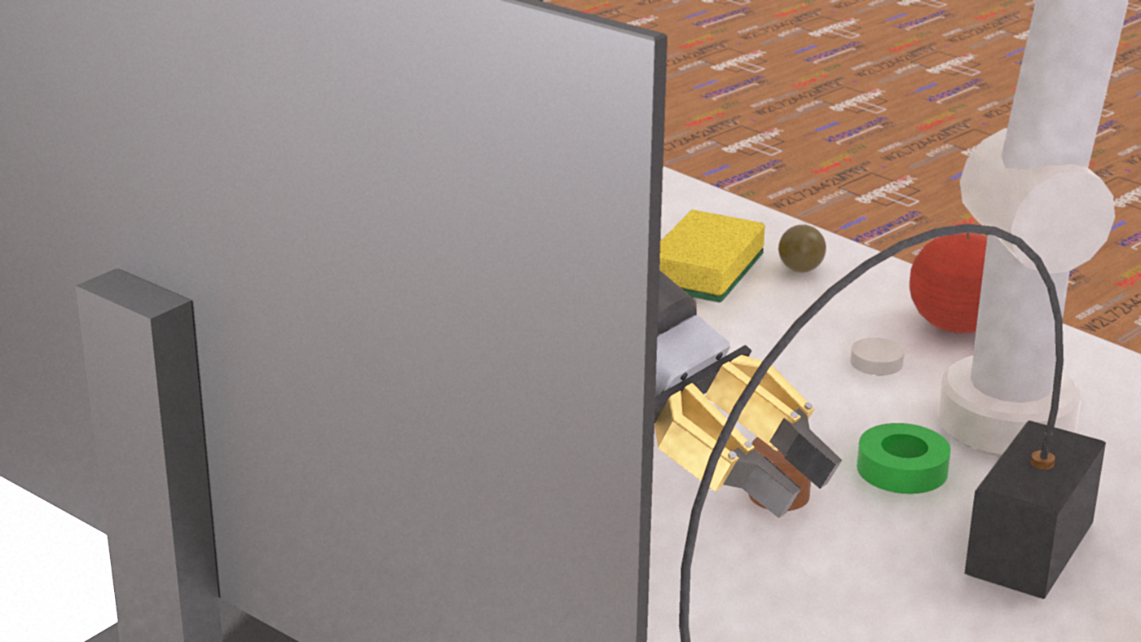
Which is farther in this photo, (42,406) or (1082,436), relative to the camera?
(1082,436)

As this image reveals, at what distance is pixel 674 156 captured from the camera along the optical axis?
3421mm

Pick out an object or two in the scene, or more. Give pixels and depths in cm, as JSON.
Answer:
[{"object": "sponge", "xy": [711, 252], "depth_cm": 154.8}]

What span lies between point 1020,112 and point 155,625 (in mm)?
641

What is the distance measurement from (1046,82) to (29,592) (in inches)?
28.20

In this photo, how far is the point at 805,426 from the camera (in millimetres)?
1067

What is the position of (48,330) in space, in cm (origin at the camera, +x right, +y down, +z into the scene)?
(-27.5, 0.5, 100.4)

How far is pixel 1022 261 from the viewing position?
1255mm

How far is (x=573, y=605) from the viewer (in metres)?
0.815

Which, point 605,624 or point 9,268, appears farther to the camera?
point 9,268

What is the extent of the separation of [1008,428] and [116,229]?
25.87 inches

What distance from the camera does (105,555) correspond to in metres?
1.210

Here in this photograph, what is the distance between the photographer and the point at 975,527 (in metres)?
1.179

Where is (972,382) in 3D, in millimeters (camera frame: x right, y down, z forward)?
(284, 43, 1347)

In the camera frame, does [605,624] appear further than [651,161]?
Yes

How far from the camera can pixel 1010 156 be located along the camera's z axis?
49.56 inches

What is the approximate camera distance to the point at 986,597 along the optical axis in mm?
1178

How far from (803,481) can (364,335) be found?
0.495 m
